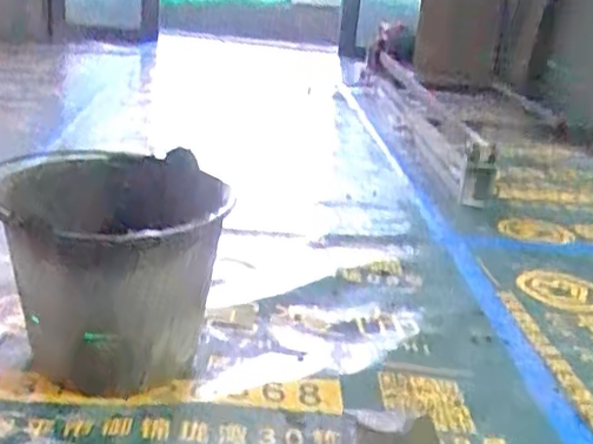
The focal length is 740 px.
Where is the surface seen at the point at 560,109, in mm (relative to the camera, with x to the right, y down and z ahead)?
(929, -396, 2648)

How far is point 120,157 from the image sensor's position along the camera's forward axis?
1.048 metres

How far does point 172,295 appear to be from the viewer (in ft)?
3.084

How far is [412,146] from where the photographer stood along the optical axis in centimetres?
227.7

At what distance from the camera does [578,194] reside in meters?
1.975

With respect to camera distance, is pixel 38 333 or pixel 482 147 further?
pixel 482 147

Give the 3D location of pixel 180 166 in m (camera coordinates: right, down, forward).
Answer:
(-0.168, -0.081, 1.075)

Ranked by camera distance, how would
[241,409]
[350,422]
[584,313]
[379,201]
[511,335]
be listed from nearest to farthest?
1. [350,422]
2. [241,409]
3. [511,335]
4. [584,313]
5. [379,201]

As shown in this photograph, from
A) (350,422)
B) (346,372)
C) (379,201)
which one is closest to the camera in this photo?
(350,422)

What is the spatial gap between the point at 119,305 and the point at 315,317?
40.8cm

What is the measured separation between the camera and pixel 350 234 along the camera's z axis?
1647 mm

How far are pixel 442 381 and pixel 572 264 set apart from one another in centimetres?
61.4

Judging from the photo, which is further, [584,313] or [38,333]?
[584,313]

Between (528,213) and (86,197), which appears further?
(528,213)

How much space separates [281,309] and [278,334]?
0.086 m

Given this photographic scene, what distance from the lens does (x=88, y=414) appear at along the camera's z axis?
0.912 metres

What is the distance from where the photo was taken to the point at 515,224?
1829 mm

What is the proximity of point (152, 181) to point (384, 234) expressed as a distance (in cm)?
71.8

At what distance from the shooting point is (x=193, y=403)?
3.143 ft

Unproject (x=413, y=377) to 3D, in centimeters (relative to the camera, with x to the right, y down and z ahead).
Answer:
(16.6, 22.2, 106.2)

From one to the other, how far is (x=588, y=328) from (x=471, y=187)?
623mm

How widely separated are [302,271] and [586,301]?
537mm

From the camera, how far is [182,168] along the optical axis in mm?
1064
